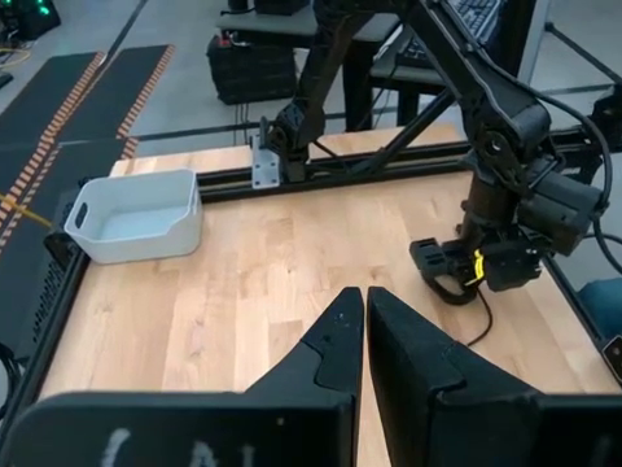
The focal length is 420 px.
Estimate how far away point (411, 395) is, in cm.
7.1
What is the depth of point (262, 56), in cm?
257.3
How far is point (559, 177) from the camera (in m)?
0.43
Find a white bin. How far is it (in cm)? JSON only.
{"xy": [134, 221], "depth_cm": 74.1}
